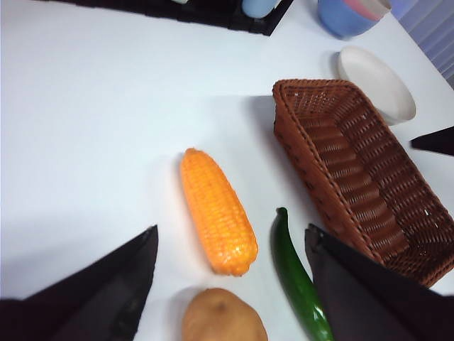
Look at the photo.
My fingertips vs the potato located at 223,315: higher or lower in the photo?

higher

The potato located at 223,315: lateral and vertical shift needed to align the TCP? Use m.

0.006 m left; 0.104 m down

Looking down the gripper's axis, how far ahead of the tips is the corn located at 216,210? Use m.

0.134 m

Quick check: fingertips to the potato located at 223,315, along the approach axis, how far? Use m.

0.063 m

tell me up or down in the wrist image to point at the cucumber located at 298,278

down

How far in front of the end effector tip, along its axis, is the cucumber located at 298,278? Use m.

0.141 m

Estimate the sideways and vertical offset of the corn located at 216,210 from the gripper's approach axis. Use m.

0.014 m left; 0.058 m down

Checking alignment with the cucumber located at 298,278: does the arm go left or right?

right

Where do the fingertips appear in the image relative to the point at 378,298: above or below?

above

